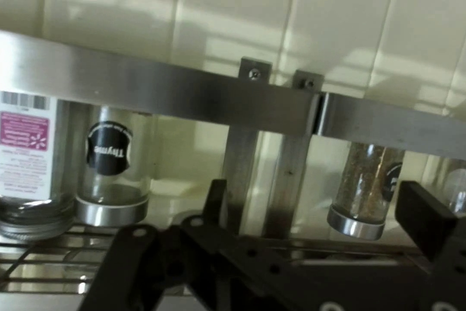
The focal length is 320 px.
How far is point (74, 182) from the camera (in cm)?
19.8
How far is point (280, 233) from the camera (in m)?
0.28
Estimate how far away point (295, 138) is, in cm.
26.3
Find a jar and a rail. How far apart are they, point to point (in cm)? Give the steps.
Jar: at (365, 185), depth: about 23.7 cm
Rail: at (430, 131), depth: about 19.4 cm
Offset in the image plane: about 4.4 cm
Depth offset = 23.7 - 19.4 = 4.3 cm
Distance = sqrt(offset in the image plane^2 + depth offset^2) = sqrt(4.4^2 + 4.3^2) = 6.2 cm
